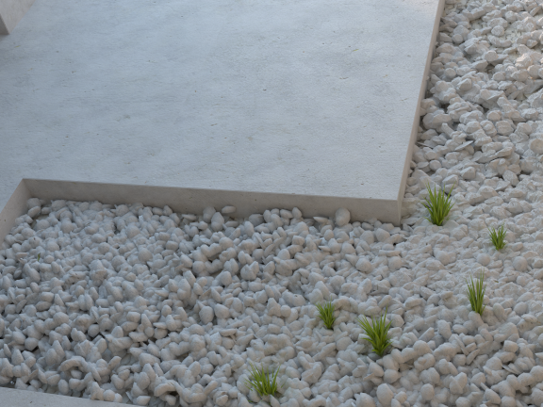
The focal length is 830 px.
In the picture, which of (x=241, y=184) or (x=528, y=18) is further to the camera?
(x=528, y=18)

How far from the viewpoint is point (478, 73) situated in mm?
2759

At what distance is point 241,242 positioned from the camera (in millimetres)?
2359

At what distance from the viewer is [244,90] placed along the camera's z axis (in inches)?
110

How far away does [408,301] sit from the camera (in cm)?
212

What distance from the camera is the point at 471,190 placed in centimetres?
240

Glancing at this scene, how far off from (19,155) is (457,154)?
141 centimetres

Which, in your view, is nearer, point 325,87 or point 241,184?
point 241,184

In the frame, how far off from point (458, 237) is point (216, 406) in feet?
2.64

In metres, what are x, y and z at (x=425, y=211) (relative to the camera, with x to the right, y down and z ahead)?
(0.44, 0.02, 2.38)

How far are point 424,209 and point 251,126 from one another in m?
0.63

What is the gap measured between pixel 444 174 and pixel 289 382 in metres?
0.82

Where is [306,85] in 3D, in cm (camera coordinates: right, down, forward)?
(12, -39, 276)

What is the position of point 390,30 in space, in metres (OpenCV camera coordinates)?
(0.41, -0.60, 2.90)

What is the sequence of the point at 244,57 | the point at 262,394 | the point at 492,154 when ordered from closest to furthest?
the point at 262,394 → the point at 492,154 → the point at 244,57

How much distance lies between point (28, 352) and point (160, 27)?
1427 mm

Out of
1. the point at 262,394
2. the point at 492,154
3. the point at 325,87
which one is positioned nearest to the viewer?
the point at 262,394

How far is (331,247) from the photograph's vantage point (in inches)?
91.0

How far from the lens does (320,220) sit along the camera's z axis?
2382mm

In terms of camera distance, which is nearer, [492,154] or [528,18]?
[492,154]

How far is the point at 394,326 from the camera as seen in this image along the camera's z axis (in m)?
2.10

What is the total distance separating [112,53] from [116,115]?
0.38 m

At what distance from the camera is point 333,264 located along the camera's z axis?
2288mm
